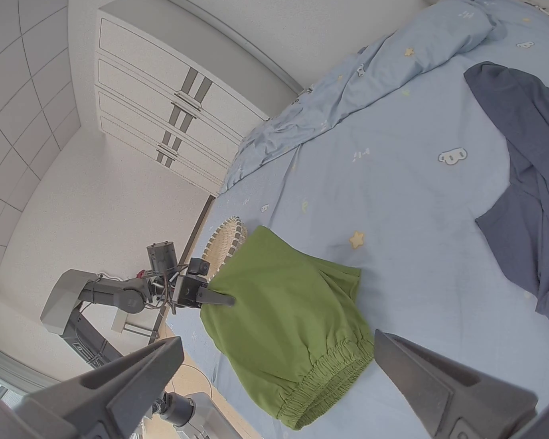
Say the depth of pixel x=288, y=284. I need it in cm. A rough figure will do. 30 centimetres
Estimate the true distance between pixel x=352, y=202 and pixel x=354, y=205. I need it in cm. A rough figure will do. 1 centimetre
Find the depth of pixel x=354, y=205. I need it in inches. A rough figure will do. 17 inches
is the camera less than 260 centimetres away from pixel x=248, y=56 yes
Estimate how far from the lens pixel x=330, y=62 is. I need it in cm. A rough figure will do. 136 centimetres
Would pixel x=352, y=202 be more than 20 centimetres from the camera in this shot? yes
